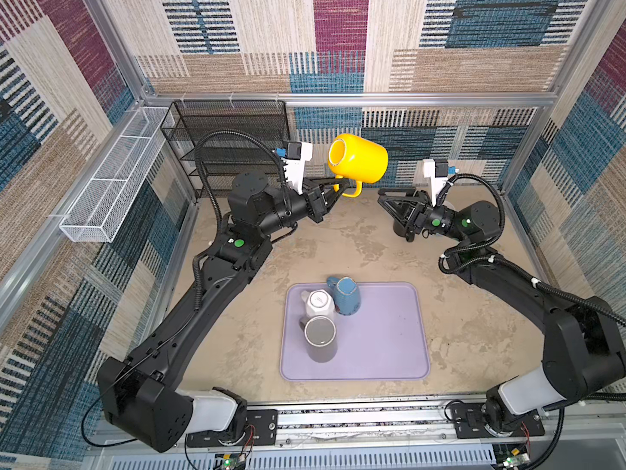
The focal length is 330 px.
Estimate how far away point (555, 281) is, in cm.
100.8
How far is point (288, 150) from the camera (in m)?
0.559
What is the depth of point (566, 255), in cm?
95.6
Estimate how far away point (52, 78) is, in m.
0.657
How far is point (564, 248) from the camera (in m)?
0.962
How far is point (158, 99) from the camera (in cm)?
93.8
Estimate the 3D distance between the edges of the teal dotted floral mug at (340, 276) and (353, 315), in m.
0.118
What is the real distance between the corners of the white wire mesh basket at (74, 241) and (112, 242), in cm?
7.5
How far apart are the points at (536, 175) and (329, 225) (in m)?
0.713
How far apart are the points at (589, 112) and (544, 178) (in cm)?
24.0
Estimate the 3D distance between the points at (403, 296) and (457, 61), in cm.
67.8
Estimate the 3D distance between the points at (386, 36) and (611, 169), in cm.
64.2
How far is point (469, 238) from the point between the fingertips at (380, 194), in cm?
19.5
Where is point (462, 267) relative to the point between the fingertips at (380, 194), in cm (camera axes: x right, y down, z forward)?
15.6, 14.6, -4.4
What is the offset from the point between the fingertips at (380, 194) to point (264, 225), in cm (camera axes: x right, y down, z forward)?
-21.5, 6.2, -10.8
